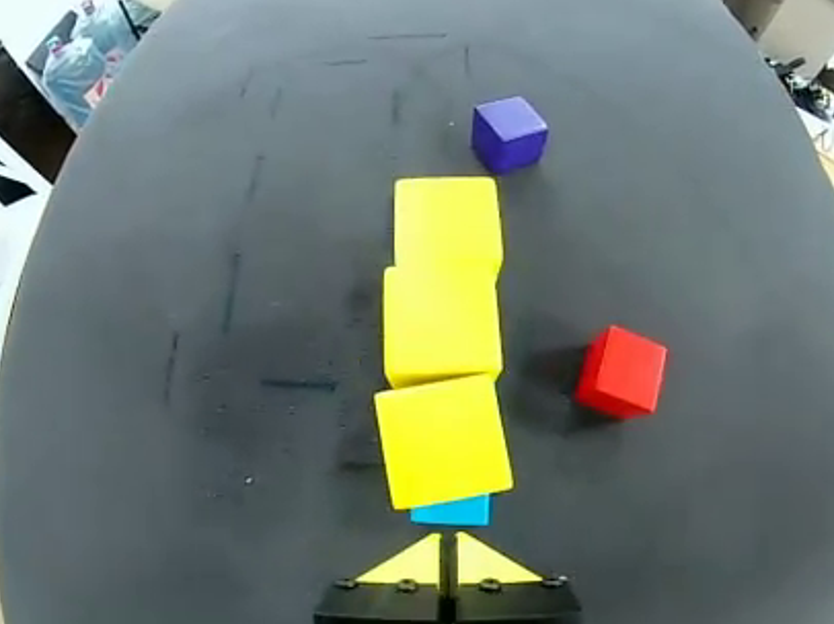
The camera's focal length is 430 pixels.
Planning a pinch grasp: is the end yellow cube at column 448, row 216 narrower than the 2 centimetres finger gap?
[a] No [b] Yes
a
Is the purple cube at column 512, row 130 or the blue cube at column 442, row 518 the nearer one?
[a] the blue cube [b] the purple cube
a
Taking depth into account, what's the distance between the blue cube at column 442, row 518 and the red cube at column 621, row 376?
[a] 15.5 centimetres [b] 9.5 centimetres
b
